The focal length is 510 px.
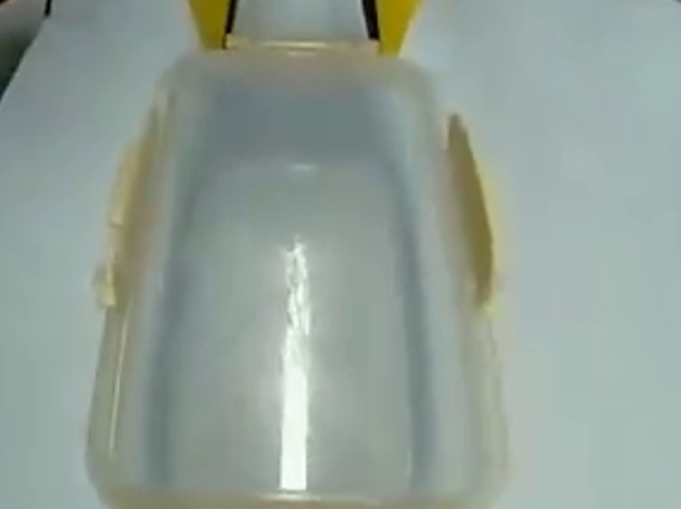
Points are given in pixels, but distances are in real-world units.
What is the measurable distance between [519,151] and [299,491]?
219 mm

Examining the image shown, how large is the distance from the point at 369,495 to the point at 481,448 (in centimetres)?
5.1

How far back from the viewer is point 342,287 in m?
0.212

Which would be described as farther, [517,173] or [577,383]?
[517,173]

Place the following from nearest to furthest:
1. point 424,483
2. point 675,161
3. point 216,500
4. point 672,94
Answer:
point 216,500, point 424,483, point 675,161, point 672,94

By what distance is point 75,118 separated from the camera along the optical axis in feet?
0.849

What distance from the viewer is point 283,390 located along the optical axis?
0.190 meters

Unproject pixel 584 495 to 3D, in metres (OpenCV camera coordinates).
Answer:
(0.109, 0.101, 0.182)

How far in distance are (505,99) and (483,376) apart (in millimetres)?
189

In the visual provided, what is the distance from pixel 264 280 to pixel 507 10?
1.068ft

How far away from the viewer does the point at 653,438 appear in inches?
7.78

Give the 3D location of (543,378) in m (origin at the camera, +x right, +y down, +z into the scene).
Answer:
(0.092, 0.054, 0.208)

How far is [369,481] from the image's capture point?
0.581 ft

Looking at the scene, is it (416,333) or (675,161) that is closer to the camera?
(416,333)

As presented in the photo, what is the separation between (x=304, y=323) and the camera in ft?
0.669

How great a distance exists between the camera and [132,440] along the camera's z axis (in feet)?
0.554

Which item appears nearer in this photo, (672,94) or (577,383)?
(577,383)

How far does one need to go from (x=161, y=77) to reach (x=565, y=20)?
34.5cm

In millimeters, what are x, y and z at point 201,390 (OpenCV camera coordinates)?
(-54, 53, 185)

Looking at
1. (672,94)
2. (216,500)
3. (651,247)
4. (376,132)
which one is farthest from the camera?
(672,94)

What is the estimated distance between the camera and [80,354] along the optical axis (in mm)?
189

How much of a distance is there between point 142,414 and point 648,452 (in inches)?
8.99

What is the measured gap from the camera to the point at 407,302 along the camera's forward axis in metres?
0.212
